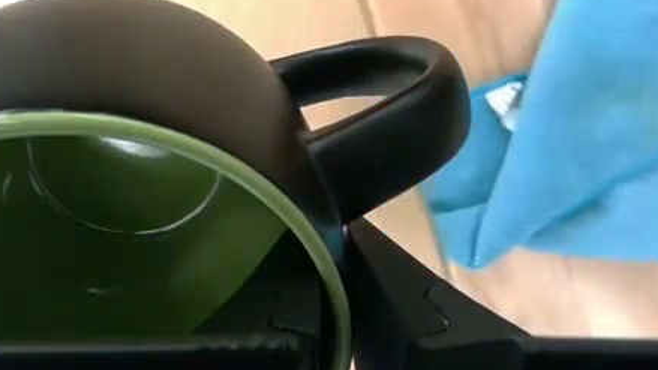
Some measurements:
Could you estimate how far the dark mug at (68, 183) is from the camera? Answer: 4.9 in.
Which is further into the scene, pixel (134, 306) or pixel (378, 174)? Answer: Pixel (134, 306).
depth from camera for pixel (586, 228) Answer: 11.9 in.
what depth is pixel (294, 131) at Answer: 3.5 in.
Along the viewing direction, how far away is pixel (589, 8)? Answer: 10.5 in.
distance from camera to pixel (17, 27)? Answer: 3.0 in.
